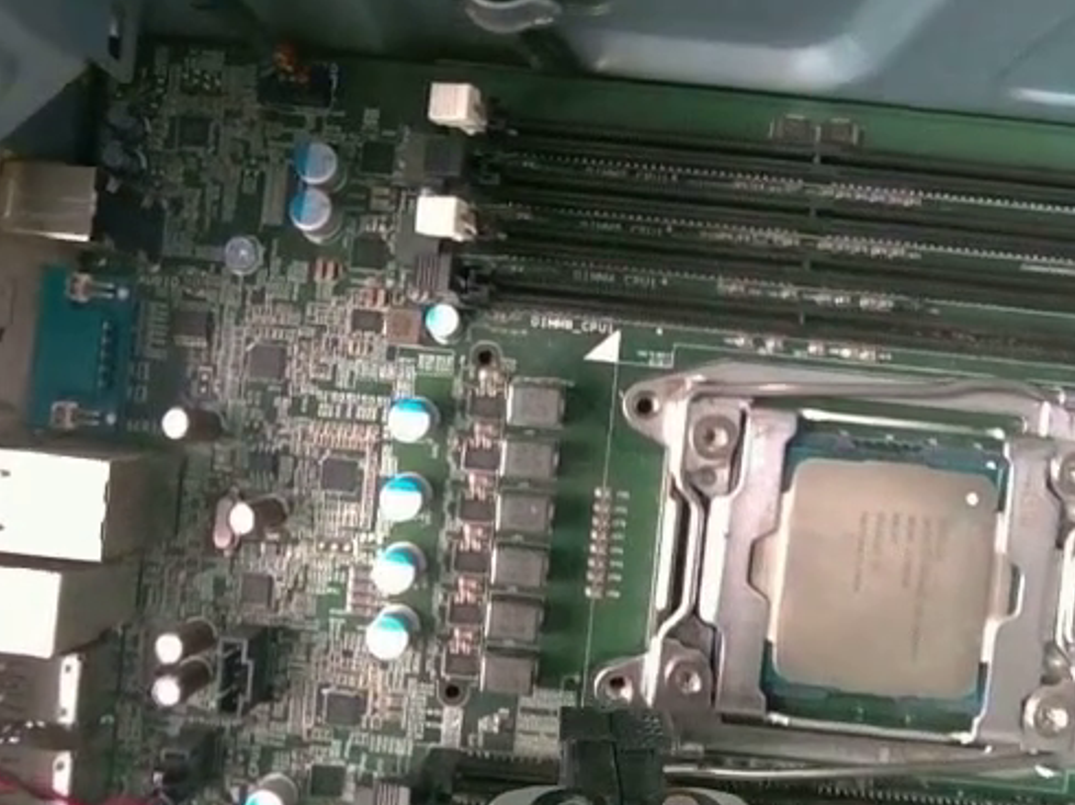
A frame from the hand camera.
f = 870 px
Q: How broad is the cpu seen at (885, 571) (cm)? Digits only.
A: 4.6
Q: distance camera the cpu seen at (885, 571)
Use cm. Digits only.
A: 16.4
